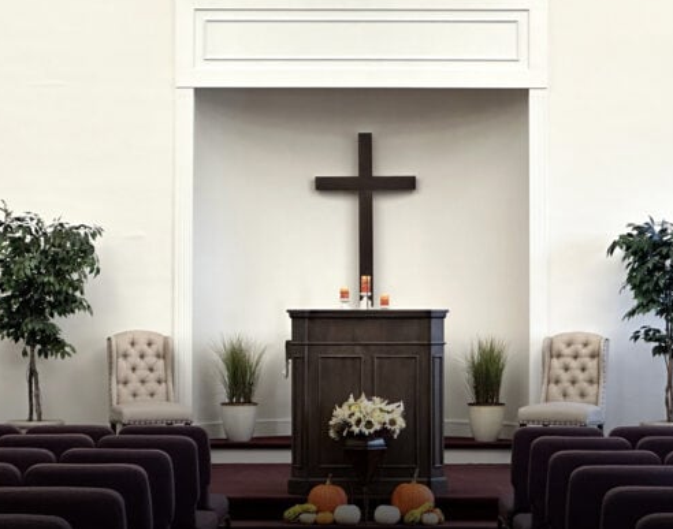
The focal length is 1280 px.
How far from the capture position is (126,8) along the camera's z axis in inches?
409

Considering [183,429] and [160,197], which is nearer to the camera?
[183,429]

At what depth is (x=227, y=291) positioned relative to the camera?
11.2 meters

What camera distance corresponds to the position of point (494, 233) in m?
11.1

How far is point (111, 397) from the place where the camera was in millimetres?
9844

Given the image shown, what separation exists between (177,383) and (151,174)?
5.56ft

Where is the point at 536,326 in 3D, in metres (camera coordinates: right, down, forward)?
(1.60, 0.49, 10.23)

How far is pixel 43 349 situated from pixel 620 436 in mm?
5115

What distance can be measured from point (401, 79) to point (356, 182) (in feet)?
3.82

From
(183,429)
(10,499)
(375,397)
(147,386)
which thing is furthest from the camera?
(147,386)

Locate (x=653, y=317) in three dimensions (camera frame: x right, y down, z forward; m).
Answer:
(2.54, 0.43, 10.25)

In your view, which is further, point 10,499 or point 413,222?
point 413,222

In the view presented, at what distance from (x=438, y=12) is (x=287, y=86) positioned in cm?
136

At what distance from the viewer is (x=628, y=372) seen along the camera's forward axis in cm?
1024

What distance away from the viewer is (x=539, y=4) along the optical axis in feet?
33.8

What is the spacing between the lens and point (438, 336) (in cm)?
801

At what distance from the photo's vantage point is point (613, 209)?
33.7ft

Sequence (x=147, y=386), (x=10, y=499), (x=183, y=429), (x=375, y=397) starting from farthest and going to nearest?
(x=147, y=386)
(x=375, y=397)
(x=183, y=429)
(x=10, y=499)

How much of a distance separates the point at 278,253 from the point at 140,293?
148 cm

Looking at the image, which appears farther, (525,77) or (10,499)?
(525,77)

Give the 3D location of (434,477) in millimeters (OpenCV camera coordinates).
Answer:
(599, 1307, 7867)

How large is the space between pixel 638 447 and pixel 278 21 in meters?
5.91

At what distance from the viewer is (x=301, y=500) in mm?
7774
